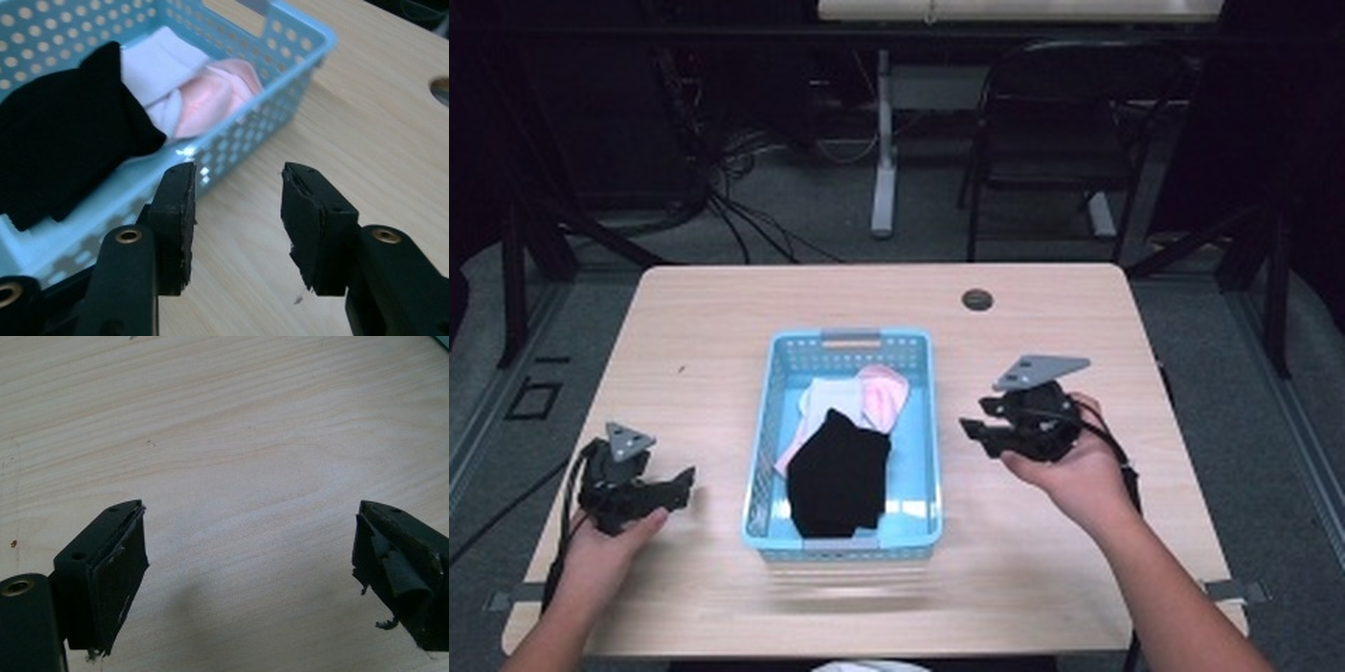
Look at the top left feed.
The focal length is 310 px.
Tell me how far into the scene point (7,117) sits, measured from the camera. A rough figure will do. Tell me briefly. Roughly 237 millimetres from the viewpoint.
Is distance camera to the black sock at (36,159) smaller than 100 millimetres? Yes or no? No
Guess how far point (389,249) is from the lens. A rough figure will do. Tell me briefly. Around 65 millimetres.
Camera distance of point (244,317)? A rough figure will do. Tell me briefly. Maybe 195 millimetres.
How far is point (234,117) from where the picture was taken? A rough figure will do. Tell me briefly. Around 174 millimetres.
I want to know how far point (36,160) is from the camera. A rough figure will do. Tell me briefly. About 227 millimetres from the camera.
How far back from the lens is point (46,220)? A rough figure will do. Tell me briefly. Its depth is about 220 millimetres.
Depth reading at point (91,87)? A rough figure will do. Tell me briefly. Approximately 235 millimetres.
